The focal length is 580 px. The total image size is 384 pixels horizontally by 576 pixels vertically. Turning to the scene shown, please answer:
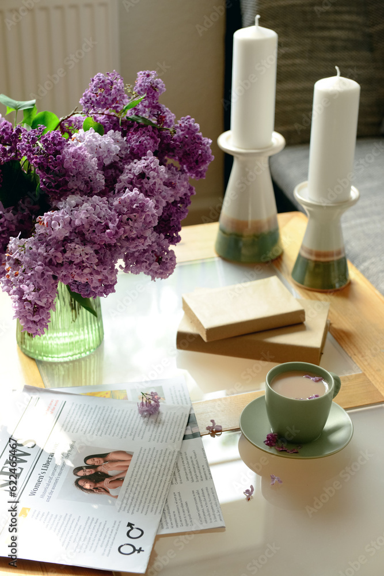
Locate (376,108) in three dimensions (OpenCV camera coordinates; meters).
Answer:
(0.64, -0.62, 2.03)

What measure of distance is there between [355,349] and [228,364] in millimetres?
224

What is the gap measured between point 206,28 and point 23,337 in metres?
1.64

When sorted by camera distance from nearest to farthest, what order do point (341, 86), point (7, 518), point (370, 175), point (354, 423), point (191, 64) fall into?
point (7, 518) < point (354, 423) < point (341, 86) < point (370, 175) < point (191, 64)

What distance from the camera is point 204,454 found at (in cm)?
78

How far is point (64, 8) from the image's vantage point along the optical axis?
194 centimetres

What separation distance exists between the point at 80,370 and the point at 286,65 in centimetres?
139

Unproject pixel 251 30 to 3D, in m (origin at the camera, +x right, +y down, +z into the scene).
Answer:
(0.11, -0.50, 1.12)

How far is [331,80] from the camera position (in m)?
1.05

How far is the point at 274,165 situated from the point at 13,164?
133 centimetres

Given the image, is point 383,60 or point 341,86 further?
point 383,60

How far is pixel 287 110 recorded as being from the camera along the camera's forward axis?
1.96 meters

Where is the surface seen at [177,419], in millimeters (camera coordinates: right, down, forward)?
(-21, 189, 840)

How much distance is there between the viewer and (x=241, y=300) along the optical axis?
1038 millimetres

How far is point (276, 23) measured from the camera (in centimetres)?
186

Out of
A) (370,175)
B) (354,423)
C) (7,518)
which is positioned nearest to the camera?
(7,518)

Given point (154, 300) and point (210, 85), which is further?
point (210, 85)

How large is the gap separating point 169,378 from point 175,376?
14 millimetres

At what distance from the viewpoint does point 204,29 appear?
7.14 ft

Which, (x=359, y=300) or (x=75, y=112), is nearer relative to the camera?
(x=75, y=112)

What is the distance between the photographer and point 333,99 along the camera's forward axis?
3.43 feet

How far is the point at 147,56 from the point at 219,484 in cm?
182

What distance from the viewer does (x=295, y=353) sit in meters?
0.96
